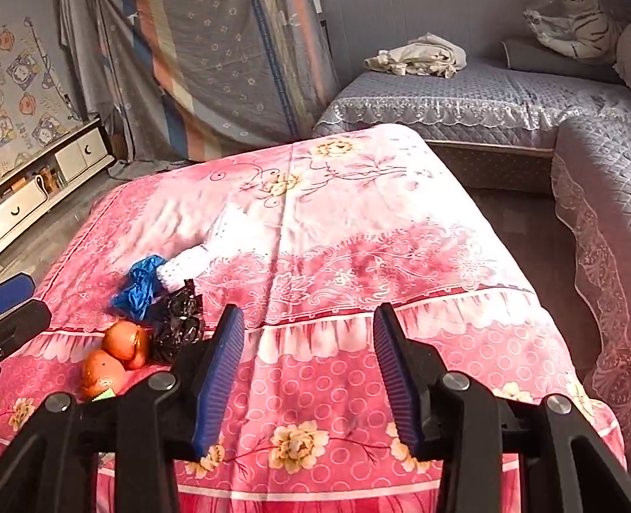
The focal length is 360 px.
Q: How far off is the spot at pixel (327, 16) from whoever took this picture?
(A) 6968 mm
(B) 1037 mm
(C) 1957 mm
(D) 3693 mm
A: C
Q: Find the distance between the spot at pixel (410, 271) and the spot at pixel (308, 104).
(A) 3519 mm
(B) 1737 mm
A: B
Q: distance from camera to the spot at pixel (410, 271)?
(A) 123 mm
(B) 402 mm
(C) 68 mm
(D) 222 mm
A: B
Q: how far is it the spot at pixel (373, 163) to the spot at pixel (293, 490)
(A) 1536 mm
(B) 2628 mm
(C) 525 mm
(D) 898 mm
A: C
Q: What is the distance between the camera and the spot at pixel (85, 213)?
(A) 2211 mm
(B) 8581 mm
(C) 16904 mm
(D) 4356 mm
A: A
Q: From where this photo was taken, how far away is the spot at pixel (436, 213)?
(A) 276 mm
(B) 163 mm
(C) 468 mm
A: C
